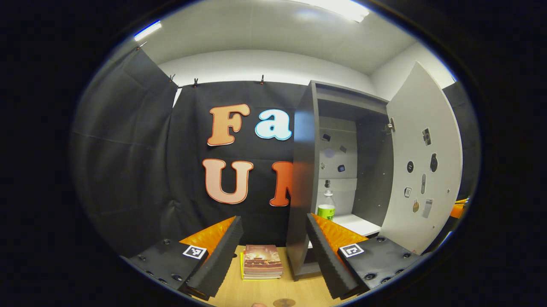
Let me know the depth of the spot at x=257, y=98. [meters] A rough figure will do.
around 0.95 meters

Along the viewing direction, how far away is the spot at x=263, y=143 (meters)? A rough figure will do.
around 0.86 meters

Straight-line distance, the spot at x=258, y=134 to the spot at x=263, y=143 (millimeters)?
around 86 millimeters

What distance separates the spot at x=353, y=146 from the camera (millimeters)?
around 688 millimeters

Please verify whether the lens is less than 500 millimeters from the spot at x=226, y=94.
no

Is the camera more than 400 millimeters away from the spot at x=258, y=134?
yes

